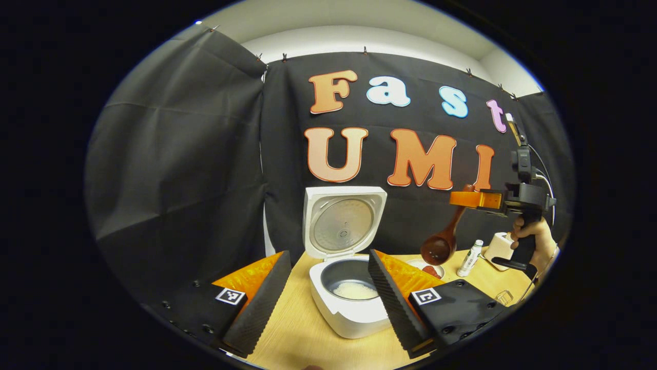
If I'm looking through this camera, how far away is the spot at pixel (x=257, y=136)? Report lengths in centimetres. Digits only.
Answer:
89.7
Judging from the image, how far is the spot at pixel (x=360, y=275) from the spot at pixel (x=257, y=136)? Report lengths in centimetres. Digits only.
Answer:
96.7
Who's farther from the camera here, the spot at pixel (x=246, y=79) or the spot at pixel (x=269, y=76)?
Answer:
spot at pixel (x=269, y=76)
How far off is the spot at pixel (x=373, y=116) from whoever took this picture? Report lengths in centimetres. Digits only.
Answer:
75.4
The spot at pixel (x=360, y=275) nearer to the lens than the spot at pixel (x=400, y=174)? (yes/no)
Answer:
Yes
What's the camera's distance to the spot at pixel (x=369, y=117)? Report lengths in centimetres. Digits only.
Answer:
76.0
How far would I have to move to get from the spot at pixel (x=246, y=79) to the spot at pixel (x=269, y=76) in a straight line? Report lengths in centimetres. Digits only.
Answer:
22.6
